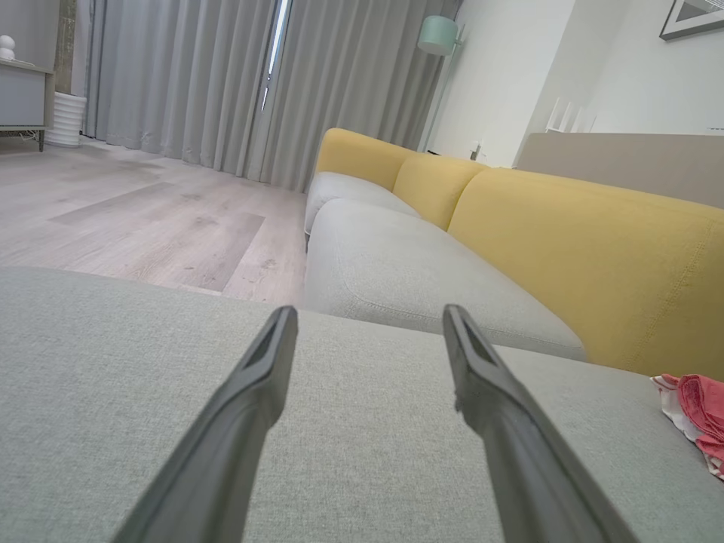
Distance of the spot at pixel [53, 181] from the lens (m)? 1.806 m.
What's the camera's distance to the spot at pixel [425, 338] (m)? 0.472 m.
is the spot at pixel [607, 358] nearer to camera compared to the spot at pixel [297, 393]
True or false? False.
